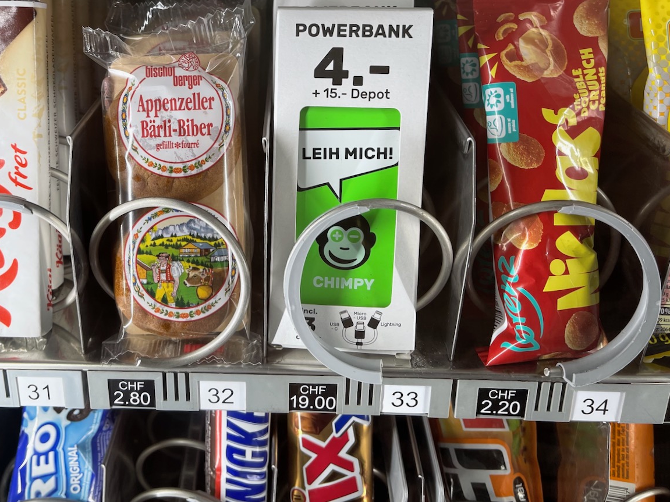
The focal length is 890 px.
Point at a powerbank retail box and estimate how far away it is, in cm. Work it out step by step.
Location: (350, 163)
Opposite edges: (348, 346), (350, 9)
Span in the image = √((350 − 348)² + (346 − 9)²) = 337 px
True span ≈ 13.9 cm
Distance = focal length × true span / span in the image = 890 × 13.9 / 337 = 36.7 cm
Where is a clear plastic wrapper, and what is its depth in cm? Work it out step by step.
Location: (176, 163)
Opposite edges: (173, 3), (178, 351)
Span in the image = √((178 − 173)² + (351 − 3)²) = 348 px
True span ≈ 14.5 cm
Distance = focal length × true span / span in the image = 890 × 14.5 / 348 = 37.1 cm
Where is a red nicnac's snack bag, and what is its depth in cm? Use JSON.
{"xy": [542, 162], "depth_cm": 37.2}
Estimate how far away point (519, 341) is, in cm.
37.2
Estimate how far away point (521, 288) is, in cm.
37.1
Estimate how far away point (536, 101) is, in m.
0.37
